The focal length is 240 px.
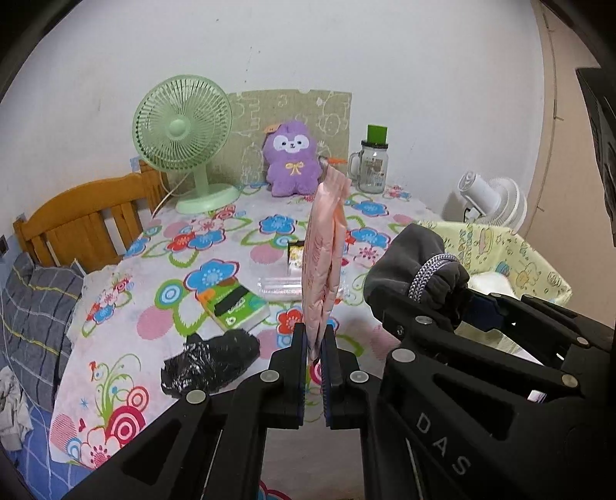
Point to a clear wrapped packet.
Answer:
(281, 286)

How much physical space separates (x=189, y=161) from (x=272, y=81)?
0.335 metres

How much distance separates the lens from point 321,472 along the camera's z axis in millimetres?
134

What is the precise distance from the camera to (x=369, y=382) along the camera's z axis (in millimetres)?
70

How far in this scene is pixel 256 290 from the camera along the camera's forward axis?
30.0 cm

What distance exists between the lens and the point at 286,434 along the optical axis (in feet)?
0.529

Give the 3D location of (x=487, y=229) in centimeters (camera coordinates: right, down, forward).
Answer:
(24.6, -5.4, 25.9)

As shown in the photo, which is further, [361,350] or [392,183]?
[392,183]

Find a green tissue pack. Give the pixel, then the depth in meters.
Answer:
(233, 305), 0.248 meters

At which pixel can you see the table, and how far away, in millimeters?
[114, 326], 232 millimeters

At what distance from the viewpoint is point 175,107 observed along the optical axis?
12.41 inches

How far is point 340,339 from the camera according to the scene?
0.242 m

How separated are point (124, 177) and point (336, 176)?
75.3 centimetres

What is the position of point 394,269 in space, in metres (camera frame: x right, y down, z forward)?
(0.045, 0.000, 0.122)

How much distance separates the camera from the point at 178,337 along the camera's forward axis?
0.234m

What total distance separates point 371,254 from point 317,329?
289mm

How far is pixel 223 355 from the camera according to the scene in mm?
186

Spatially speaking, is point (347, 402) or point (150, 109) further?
point (150, 109)

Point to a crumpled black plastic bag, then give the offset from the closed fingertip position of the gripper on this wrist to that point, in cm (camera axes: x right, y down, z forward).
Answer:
[209, 364], offset (-8.5, 4.6, 4.5)

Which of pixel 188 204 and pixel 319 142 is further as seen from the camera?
pixel 319 142

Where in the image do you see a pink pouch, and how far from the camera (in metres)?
(323,261), 0.087 metres

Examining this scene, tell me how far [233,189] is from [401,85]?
0.605 m
